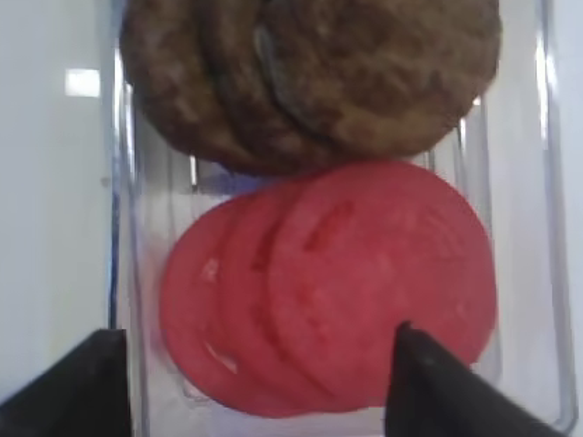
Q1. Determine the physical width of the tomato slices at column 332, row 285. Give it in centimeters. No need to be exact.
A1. 8 cm.

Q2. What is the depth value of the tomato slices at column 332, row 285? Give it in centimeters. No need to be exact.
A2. 23 cm.

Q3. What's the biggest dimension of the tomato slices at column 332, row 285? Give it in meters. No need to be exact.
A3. 0.12 m.

